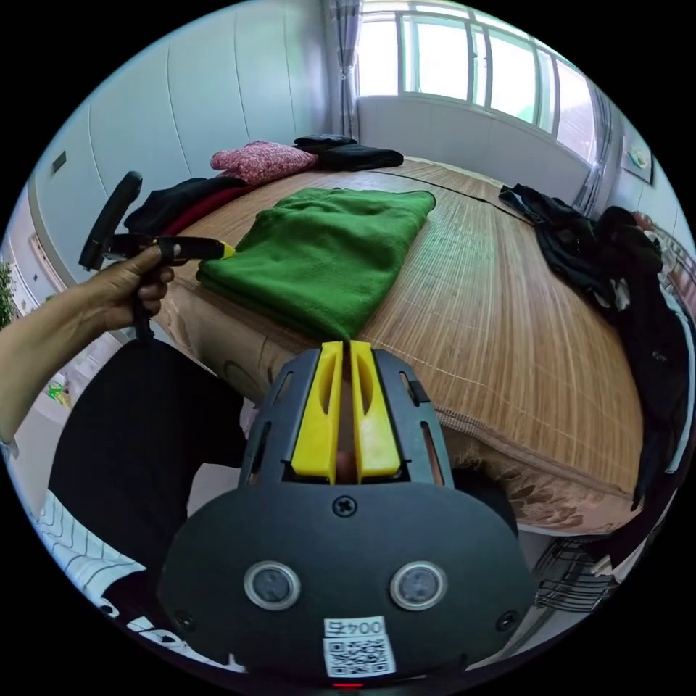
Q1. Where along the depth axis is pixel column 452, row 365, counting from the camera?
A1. 19.7 cm.

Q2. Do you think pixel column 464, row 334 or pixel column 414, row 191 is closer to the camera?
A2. Pixel column 464, row 334.

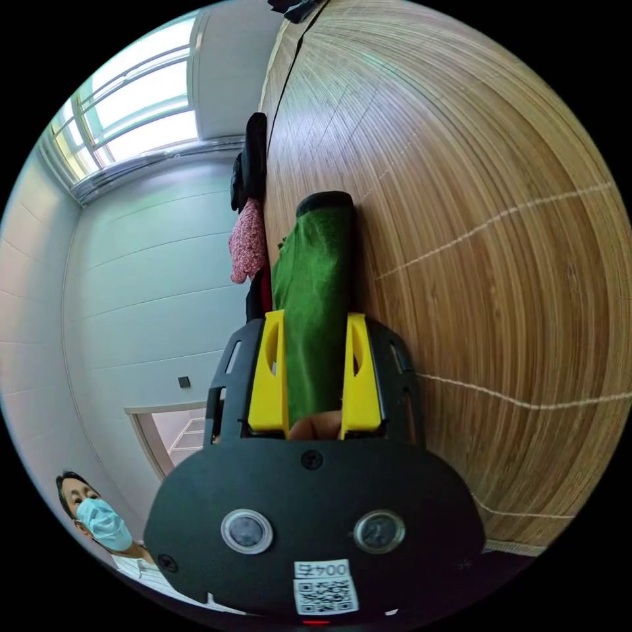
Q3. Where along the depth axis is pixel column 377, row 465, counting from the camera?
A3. 4.2 cm.

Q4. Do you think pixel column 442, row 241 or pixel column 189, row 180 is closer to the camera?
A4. Pixel column 442, row 241.

